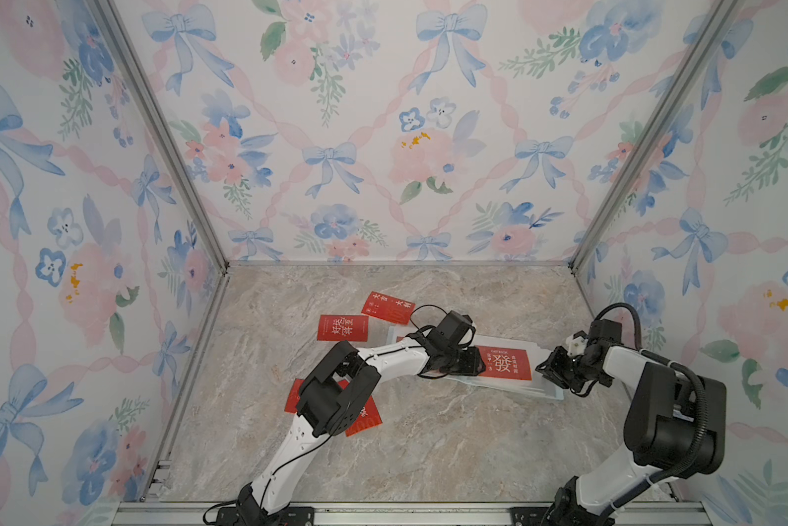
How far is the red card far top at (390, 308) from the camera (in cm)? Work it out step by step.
Edges: (367, 301), (412, 314)
Actual size ~ 14.2 cm
Size in pixels = sqrt((412 - 367)**2 + (314 - 301)**2) = 47 px
Focal length ~ 370 px
Depth = focal length * actual size / size in pixels = 370 * 14.2 / 47 = 111.8 cm
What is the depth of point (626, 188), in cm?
100.8
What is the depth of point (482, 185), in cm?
105.0
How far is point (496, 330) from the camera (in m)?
1.073
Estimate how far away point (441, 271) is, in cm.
121.6
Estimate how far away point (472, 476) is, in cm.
82.5
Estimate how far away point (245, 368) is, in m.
0.989
